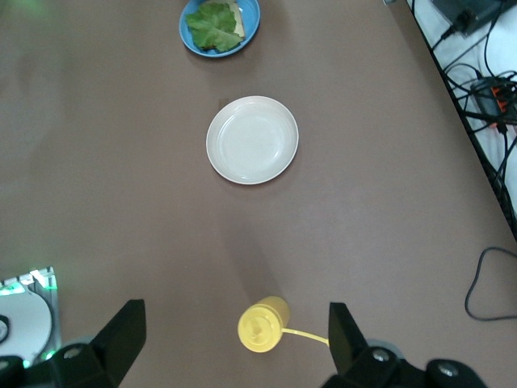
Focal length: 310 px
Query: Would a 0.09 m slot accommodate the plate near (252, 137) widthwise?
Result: no
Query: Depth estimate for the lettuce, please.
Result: 0.735 m
